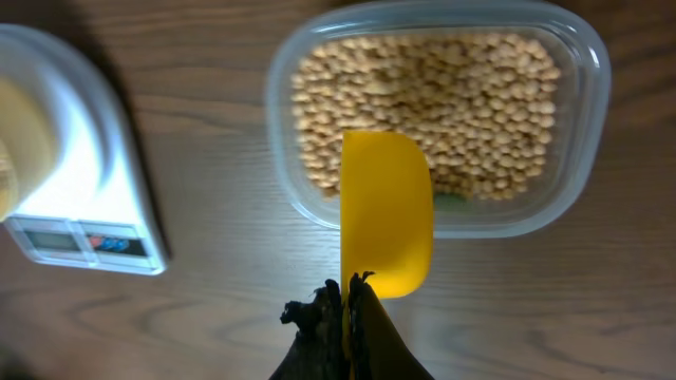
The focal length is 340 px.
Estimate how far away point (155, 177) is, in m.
0.302
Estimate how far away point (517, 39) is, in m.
0.169
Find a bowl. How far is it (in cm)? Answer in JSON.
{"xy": [541, 21], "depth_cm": 15.0}
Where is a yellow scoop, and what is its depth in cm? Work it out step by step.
Position in the image: (386, 184)
Edge pixels: (386, 133), (386, 297)
Span in pixels = 297 − 133 = 164 px
Actual span ≈ 5.7 cm
Distance = focal length × actual span ÷ span in pixels = 340 × 5.7 ÷ 164 = 11.8 cm
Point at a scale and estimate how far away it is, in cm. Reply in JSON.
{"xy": [80, 226], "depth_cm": 31.6}
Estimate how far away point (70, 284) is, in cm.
38.5
